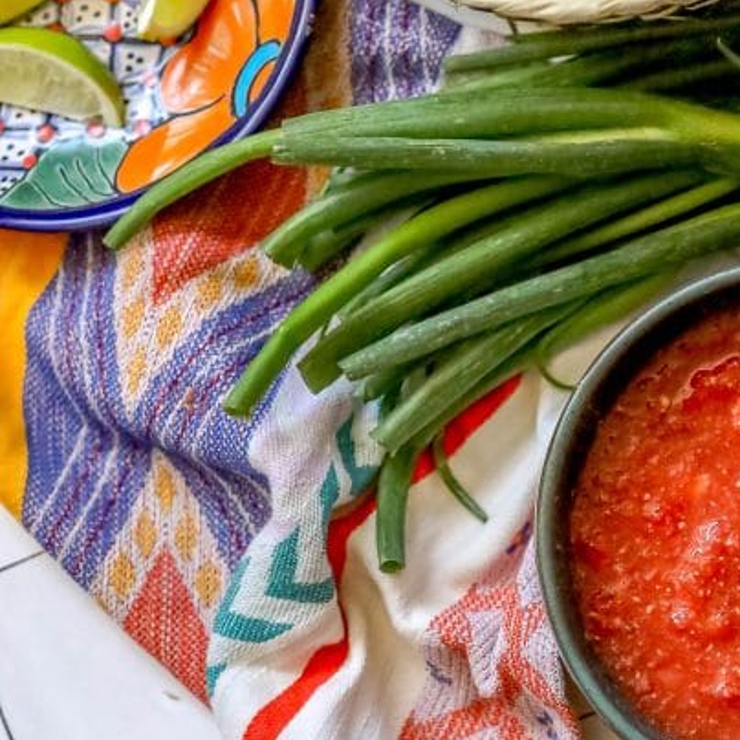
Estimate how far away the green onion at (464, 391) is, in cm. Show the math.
Opposite edges: (532, 323), (384, 572)
True size ≈ 7.6 cm
Size in the image = √((532 − 384)² + (572 − 323)²) = 290 px
Focal length ≈ 2910 px
Depth = focal length × true size / size in the image = 2910 × 7.6 / 290 = 76.3 cm
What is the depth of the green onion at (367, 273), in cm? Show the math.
Opposite edges: (227, 411), (537, 181)
True size ≈ 10.1 cm
Size in the image = √((537 − 227)² + (411 − 181)²) = 386 px
Depth = focal length × true size / size in the image = 2910 × 10.1 / 386 = 76.1 cm
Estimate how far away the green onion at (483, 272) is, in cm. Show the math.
Opposite edges: (304, 377), (675, 175)
True size ≈ 11.0 cm
Size in the image = √((675 − 304)² + (377 − 175)²) = 422 px
Depth = focal length × true size / size in the image = 2910 × 11.0 / 422 = 75.9 cm
